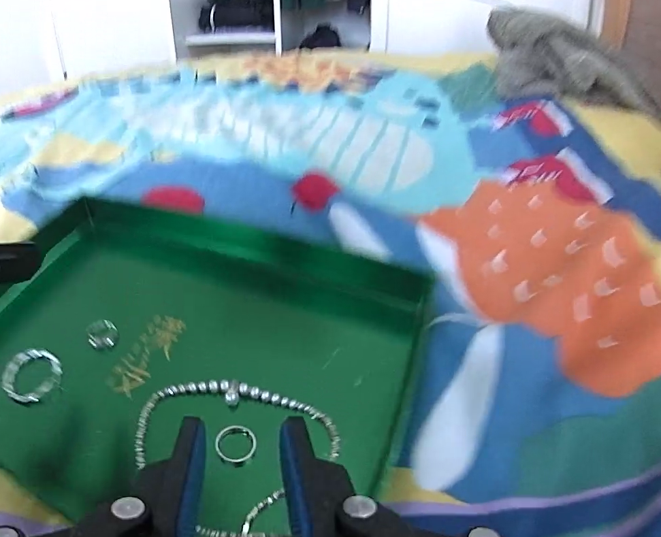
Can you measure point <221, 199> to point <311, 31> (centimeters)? 143.0
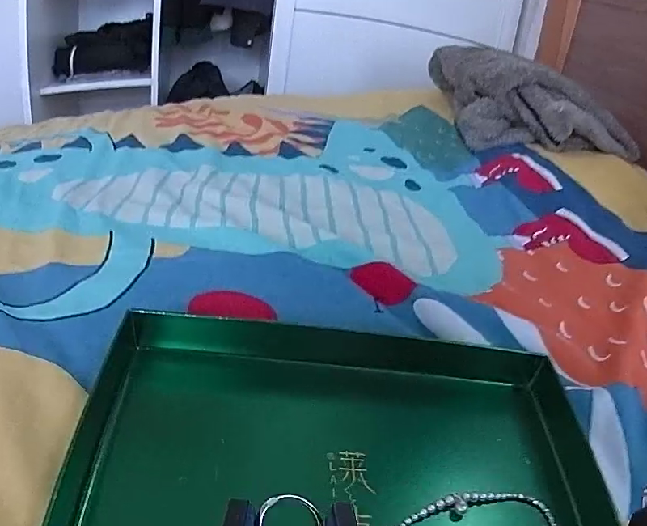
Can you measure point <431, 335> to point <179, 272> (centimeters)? 21.0
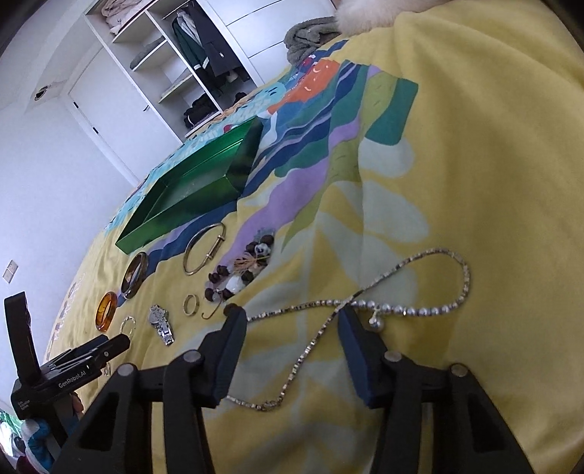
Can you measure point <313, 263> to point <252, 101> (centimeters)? 82.4
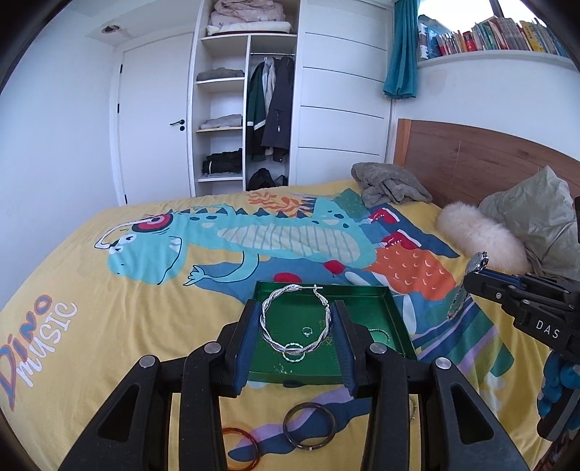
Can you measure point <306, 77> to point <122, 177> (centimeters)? 207.2
